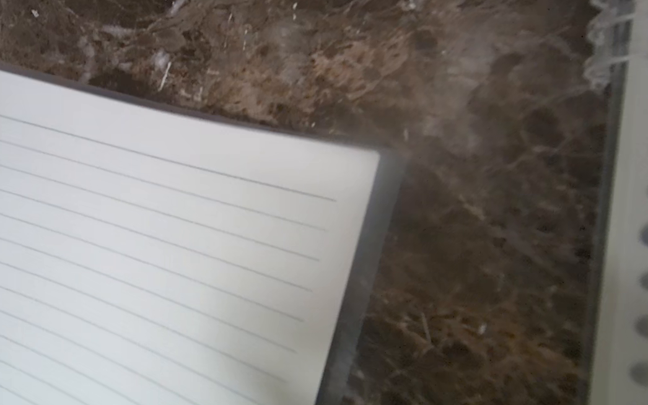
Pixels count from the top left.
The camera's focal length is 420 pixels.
the camera and the surface at (114, 318) less than 0.2 m apart? Format: JSON
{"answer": true}
the camera and the surface at (511, 295) less than 0.2 m apart? Format: JSON
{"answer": true}
the camera and the surface at (603, 52) less than 0.3 m apart? Format: JSON
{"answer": true}
